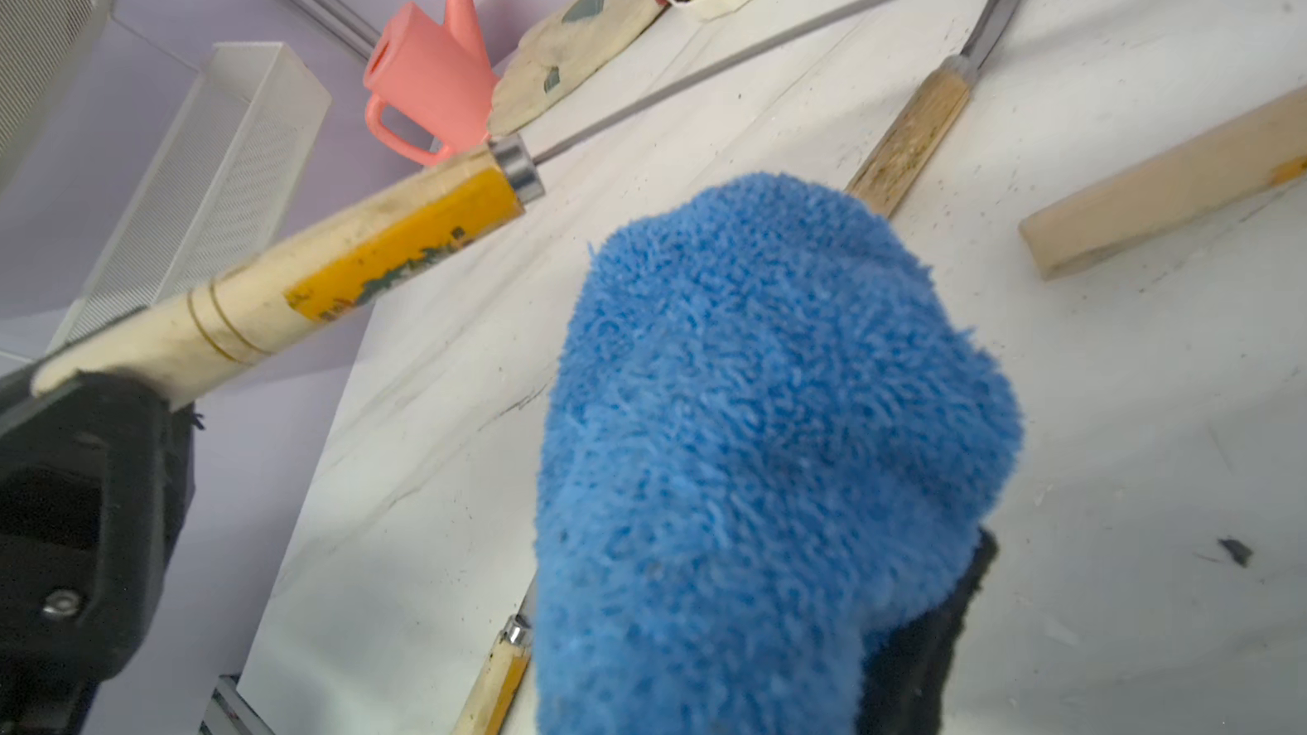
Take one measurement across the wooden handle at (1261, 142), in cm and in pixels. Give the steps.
Real span ≈ 2.2 cm
Edges: (1248, 113), (1280, 183)
Span in pixels = √((1280 - 1248)² + (183 - 113)²) = 77 px
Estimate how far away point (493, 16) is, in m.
0.680
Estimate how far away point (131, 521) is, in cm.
14.6
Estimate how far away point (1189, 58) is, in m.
0.202
